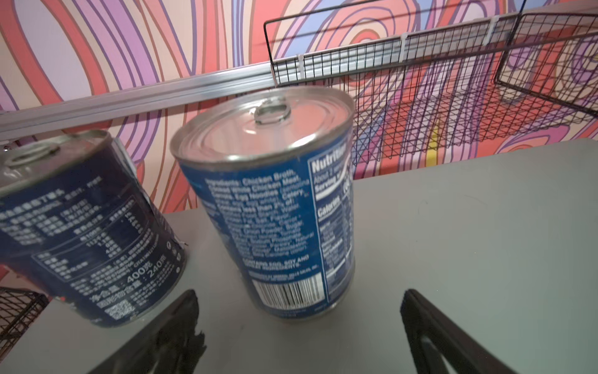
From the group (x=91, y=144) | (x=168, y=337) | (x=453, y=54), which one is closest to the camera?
(x=168, y=337)

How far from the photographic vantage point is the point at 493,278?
13.2 centimetres

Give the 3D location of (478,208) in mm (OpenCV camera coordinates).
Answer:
(151, 20, 177)

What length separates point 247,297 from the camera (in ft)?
0.488

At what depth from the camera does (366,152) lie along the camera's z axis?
439 mm

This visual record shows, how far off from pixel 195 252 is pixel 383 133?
384mm

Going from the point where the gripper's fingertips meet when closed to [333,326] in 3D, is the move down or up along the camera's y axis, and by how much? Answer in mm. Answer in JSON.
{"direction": "down", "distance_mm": 30}

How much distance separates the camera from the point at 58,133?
33.6 cm

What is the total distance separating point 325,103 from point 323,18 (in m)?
0.289

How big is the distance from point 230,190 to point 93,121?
37.8 centimetres

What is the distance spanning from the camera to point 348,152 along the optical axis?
9.0cm

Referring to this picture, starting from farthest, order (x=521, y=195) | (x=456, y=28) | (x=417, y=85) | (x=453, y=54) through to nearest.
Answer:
(x=417, y=85), (x=453, y=54), (x=456, y=28), (x=521, y=195)

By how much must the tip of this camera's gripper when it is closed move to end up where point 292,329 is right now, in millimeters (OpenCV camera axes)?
(-5, 34, 35)

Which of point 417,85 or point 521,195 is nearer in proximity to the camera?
point 521,195

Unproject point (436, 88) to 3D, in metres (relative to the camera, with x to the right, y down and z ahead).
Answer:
(0.252, -0.165, 0.388)

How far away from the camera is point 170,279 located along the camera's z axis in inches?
6.31

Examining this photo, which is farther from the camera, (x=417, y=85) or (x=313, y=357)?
(x=417, y=85)

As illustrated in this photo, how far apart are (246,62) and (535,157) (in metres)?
0.379

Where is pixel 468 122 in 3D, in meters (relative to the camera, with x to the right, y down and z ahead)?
(0.345, -0.118, 0.431)

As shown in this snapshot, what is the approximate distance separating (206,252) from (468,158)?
56.3cm

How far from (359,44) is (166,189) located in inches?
16.61

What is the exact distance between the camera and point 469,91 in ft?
1.305

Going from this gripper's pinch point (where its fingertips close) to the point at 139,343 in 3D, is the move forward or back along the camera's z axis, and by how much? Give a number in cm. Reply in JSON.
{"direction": "back", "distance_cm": 3.0}

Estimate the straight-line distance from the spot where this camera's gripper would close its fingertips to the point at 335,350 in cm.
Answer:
4.8

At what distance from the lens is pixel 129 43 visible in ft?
0.971

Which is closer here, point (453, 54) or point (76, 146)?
point (76, 146)

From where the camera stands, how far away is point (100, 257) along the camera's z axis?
120 mm
